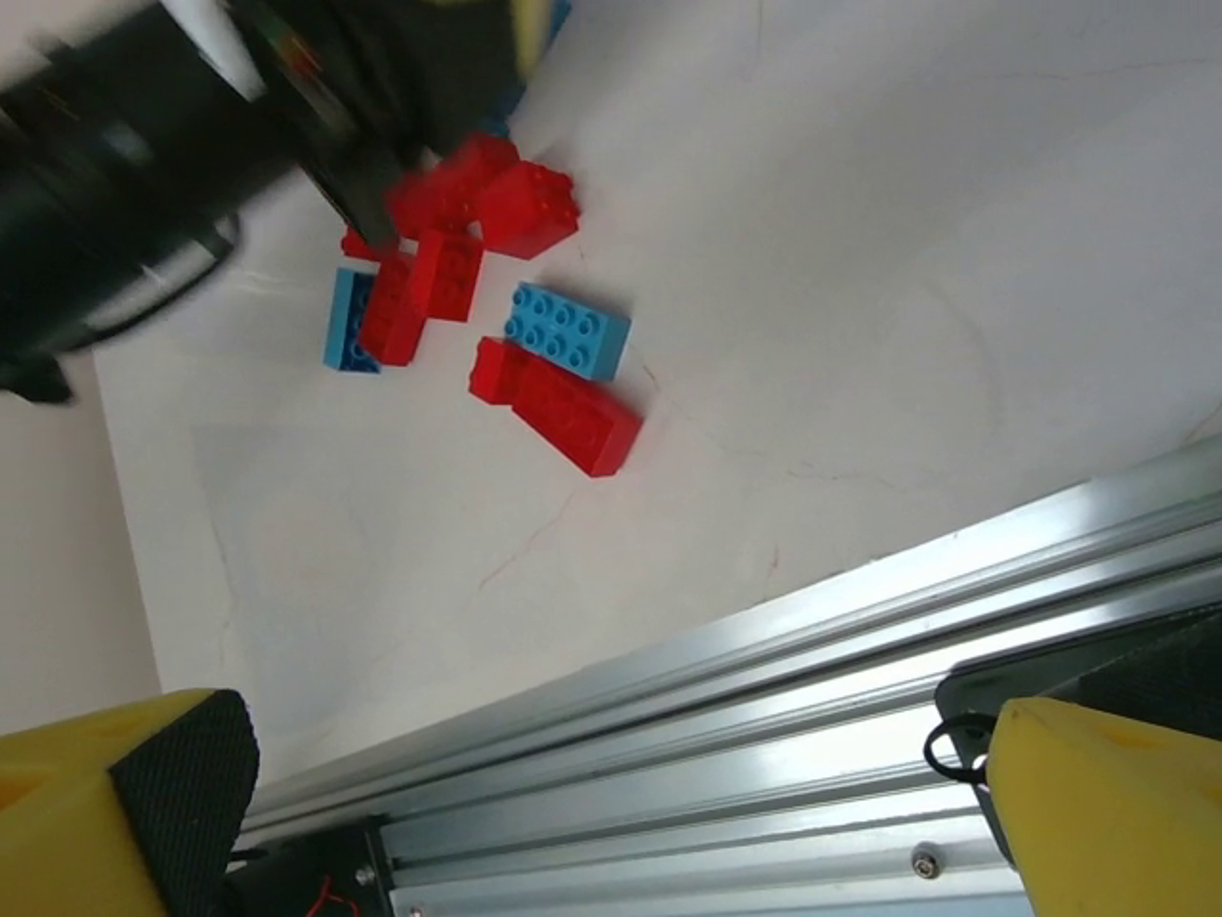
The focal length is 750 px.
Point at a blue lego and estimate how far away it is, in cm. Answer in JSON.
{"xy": [583, 339], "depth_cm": 35.9}
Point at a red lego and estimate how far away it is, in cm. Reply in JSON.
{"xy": [527, 211], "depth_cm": 36.2}
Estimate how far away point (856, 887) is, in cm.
30.4
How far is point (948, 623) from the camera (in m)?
0.28
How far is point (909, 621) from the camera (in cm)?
29.1
